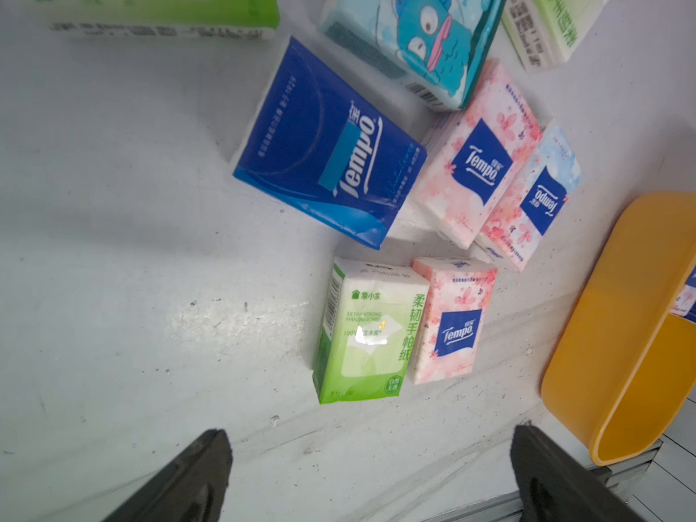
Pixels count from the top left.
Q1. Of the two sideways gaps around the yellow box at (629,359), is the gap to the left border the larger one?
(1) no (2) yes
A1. (2) yes

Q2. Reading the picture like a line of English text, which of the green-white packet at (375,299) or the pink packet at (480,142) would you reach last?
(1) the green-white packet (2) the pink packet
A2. (2) the pink packet

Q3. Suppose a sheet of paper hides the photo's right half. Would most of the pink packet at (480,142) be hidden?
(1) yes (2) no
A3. (1) yes

